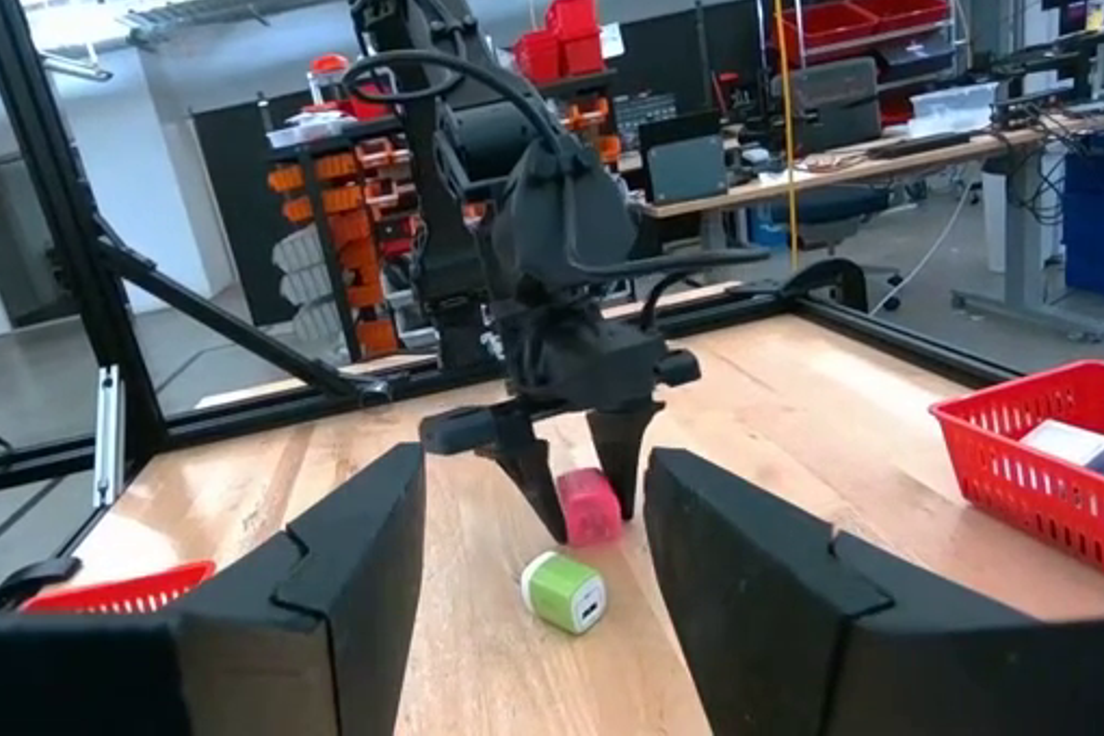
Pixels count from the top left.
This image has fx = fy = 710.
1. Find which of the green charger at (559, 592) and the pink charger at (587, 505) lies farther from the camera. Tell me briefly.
That would be the pink charger.
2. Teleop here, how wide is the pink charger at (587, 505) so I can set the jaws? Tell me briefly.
Around 1.4 inches, I'd say.
